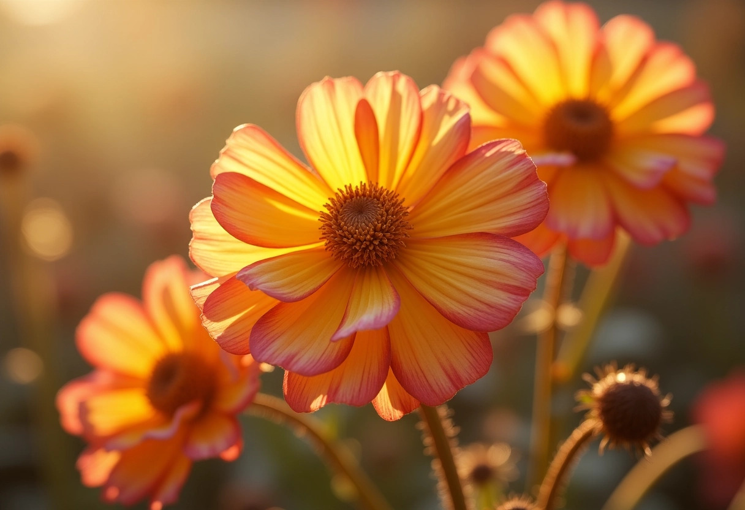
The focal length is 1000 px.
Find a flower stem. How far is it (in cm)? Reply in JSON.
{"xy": [545, 369], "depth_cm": 21.8}
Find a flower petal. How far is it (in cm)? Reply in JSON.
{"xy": [472, 277], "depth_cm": 17.4}
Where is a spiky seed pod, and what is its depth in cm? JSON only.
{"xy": [625, 406], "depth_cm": 17.9}
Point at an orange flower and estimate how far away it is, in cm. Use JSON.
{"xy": [366, 245], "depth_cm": 18.9}
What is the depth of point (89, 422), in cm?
21.3
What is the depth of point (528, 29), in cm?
23.3
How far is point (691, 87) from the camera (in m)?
0.229
